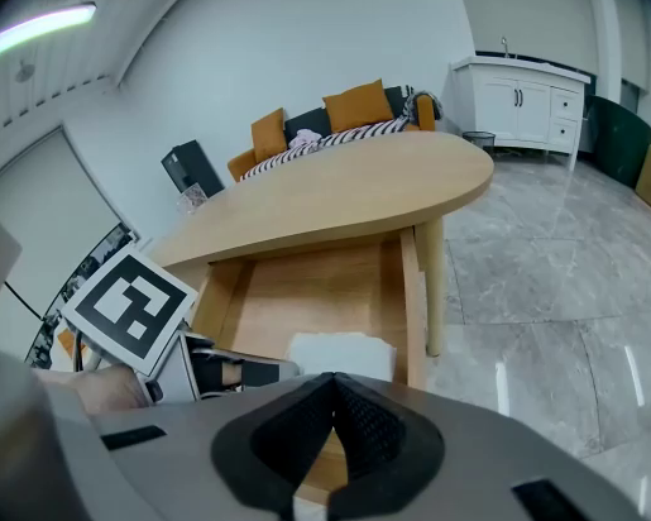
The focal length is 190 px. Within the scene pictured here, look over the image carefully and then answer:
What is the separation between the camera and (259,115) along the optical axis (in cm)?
175.0

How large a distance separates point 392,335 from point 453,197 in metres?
0.16

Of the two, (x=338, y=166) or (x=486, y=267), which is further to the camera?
(x=486, y=267)

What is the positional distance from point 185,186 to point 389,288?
2.88 meters

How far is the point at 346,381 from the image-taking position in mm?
93

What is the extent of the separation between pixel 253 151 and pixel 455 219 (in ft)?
6.14

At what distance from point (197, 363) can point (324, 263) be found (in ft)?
0.73

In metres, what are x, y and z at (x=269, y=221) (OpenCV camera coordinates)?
(-0.076, -0.053, 0.257)

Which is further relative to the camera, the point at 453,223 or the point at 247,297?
the point at 453,223

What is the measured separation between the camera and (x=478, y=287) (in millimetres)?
511

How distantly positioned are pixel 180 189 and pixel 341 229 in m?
2.95

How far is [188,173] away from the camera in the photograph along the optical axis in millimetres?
2014

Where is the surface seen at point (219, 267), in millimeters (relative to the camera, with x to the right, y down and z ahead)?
(-200, 10, 338)

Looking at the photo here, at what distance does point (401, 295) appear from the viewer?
0.23 meters

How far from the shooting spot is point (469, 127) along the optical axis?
1087 millimetres

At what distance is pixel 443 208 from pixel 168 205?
11.690ft

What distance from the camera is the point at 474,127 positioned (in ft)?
3.30

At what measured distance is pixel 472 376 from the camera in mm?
348

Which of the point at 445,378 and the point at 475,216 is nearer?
the point at 445,378

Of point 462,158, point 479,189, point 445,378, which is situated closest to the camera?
point 479,189

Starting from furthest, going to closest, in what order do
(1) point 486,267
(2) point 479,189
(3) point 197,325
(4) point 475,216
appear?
1. (4) point 475,216
2. (1) point 486,267
3. (3) point 197,325
4. (2) point 479,189

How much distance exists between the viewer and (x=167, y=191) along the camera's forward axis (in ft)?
8.10

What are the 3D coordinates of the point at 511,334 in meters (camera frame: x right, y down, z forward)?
(0.515, 0.193, 0.369)
